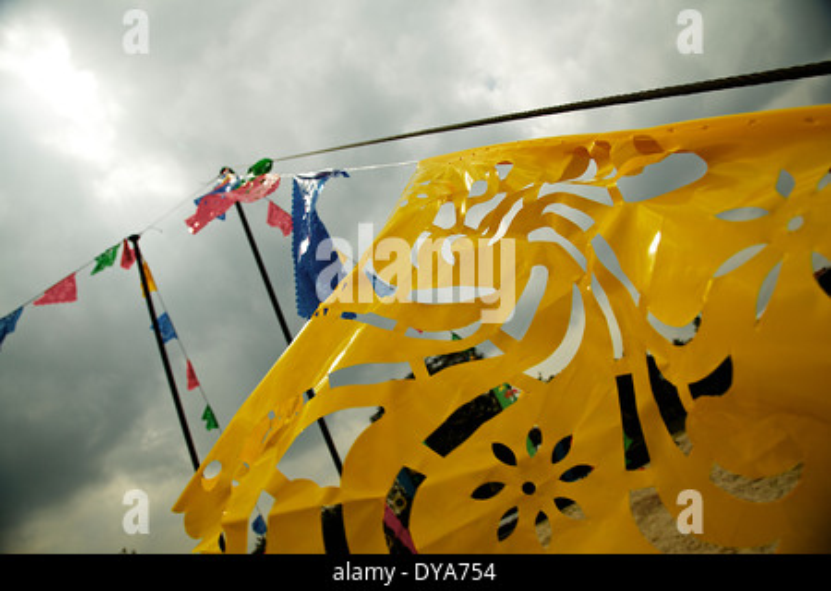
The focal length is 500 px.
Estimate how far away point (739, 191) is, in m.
0.821
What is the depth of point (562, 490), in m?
0.830
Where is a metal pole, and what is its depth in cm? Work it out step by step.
Location: (285, 329)
Edges: (237, 202), (340, 473)
Size in pixels = √((340 − 237)² + (473 − 202)²) = 290 px
Actual size ≈ 170.0 cm
Depth = focal length × actual size ÷ size in pixels = 500 × 170.0 ÷ 290 = 293.1 cm
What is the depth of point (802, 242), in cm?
76.8
